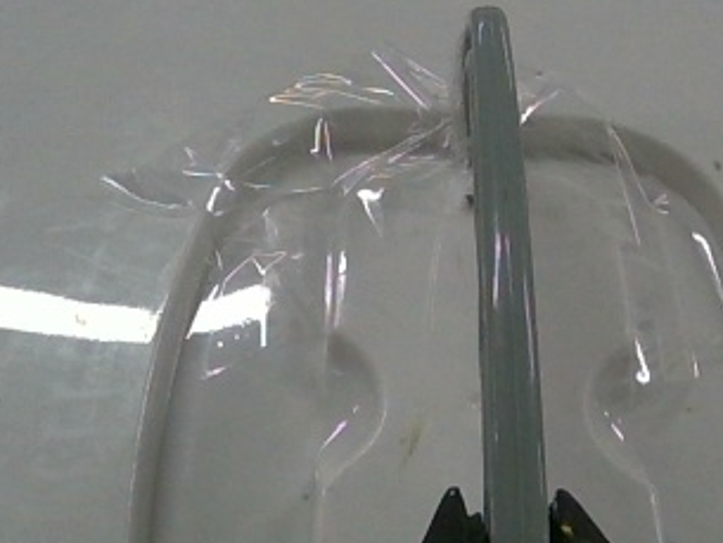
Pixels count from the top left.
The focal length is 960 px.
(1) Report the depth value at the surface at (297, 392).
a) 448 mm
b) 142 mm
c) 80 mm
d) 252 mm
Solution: b
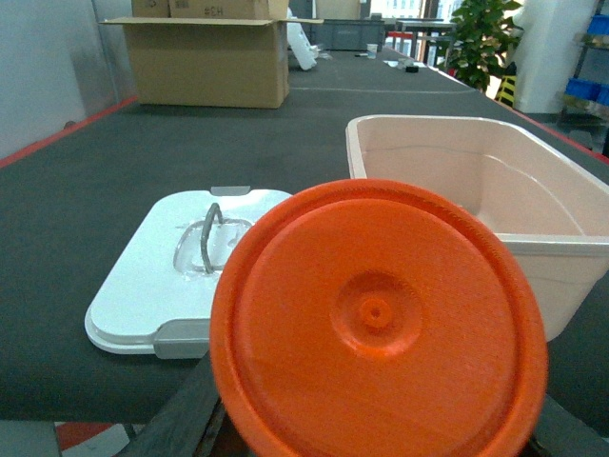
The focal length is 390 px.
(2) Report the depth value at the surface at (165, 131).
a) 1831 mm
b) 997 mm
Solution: b
